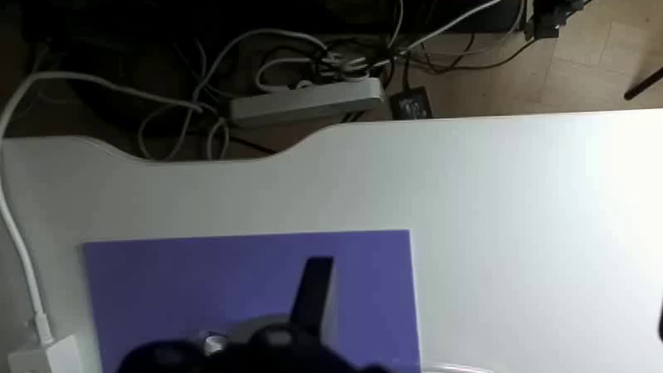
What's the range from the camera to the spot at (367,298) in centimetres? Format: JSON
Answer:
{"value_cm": 57.6}
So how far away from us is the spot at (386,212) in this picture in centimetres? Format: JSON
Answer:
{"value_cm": 56.1}
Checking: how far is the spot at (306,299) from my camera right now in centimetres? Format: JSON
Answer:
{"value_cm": 13.4}
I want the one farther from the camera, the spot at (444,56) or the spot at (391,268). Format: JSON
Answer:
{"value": "spot at (444,56)"}
